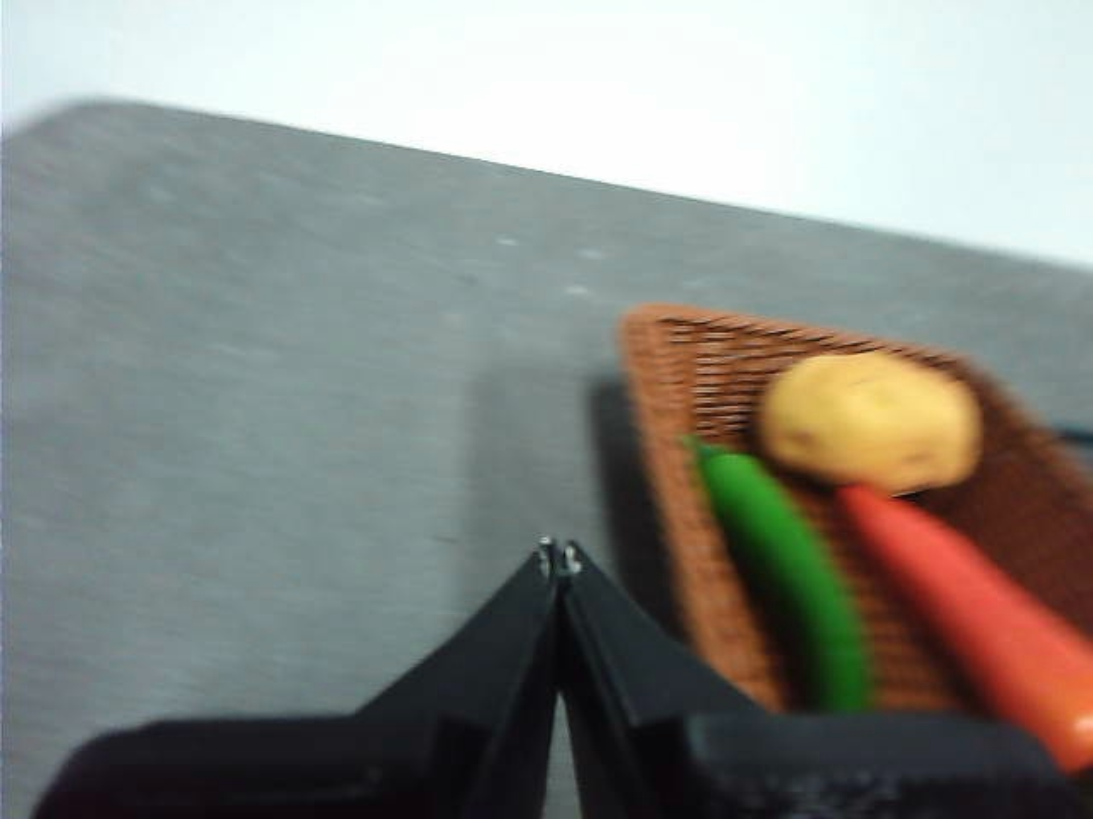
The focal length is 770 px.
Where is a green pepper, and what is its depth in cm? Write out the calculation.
Location: (783, 562)
Opposite edges: (751, 587), (825, 549)
Apparent size = sqrt((825 - 751)^2 + (587 - 549)^2) = 83 px
Real size: about 3.0 cm
Depth = focal length * real size / apparent size = 770 * 3.0 / 83 = 27.8 cm
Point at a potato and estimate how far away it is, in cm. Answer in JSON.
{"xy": [878, 418], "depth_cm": 32.7}
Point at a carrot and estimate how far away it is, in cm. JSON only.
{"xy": [1022, 656], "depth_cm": 25.2}
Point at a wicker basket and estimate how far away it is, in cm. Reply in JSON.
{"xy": [701, 365], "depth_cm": 38.5}
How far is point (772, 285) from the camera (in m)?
0.617
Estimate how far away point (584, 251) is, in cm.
58.9
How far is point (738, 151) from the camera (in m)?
0.753
